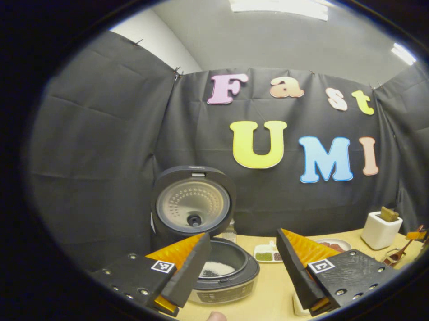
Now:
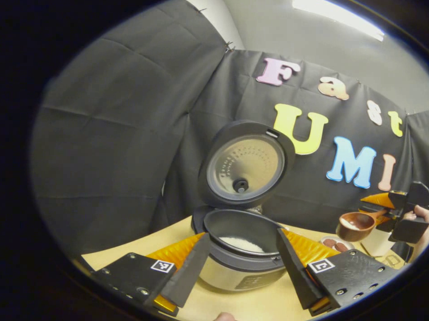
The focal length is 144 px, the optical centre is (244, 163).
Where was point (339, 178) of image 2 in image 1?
[315, 178]
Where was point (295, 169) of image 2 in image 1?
[266, 183]
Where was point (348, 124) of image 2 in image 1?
[310, 120]
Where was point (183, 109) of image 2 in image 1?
[147, 150]
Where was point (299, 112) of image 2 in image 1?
[255, 125]
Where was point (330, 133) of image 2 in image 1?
[293, 136]
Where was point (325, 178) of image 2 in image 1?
[301, 183]
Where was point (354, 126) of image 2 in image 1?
[318, 120]
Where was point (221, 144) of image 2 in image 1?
[157, 195]
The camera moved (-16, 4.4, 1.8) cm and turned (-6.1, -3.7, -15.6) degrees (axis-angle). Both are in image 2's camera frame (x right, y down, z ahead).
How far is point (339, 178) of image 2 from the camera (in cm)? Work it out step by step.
Match in image 1: (315, 178)
Lens distortion: too large to triangulate
Estimated depth ≈ 82.6 cm
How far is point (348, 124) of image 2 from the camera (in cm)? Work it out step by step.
Match in image 1: (310, 120)
Lens distortion: too large to triangulate
Estimated depth ≈ 82.4 cm
